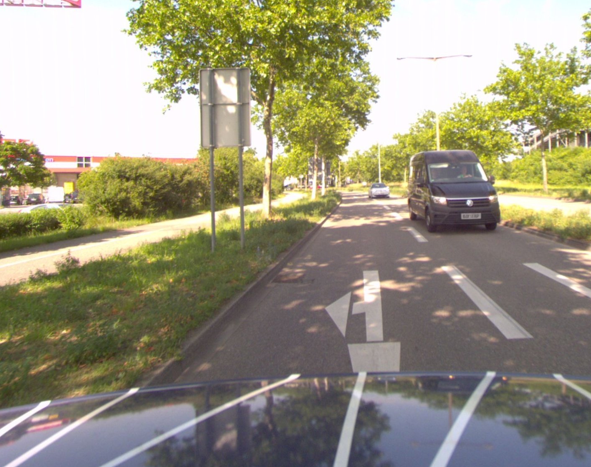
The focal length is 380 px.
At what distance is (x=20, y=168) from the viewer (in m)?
35.6

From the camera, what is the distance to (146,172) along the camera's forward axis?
19614 mm

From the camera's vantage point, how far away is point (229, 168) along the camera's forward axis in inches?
1238

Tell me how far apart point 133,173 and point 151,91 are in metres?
6.41

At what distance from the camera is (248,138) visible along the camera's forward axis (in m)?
8.25

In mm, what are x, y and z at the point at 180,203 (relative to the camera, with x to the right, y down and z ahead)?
(-6253, -1851, 23182)

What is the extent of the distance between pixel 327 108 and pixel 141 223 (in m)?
13.0

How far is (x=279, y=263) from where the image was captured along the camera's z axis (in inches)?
314

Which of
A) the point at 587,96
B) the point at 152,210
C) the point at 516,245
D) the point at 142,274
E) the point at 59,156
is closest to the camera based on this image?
the point at 142,274

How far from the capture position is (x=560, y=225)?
893 centimetres

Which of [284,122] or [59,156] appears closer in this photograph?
[284,122]

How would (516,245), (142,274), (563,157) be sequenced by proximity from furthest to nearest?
(563,157), (516,245), (142,274)

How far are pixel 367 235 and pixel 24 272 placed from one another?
839 cm

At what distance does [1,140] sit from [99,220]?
18.5 ft

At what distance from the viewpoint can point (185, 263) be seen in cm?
820

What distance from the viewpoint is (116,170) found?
60.2 ft

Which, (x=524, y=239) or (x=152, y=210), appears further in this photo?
(x=152, y=210)

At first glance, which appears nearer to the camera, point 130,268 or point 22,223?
point 130,268

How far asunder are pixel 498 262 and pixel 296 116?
23040 mm

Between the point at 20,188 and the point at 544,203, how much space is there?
292 ft

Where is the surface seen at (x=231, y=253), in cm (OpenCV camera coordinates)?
(-121, 38, 830)

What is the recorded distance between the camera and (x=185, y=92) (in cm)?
1518

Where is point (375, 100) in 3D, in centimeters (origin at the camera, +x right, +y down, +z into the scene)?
(660, -1065, 2895)
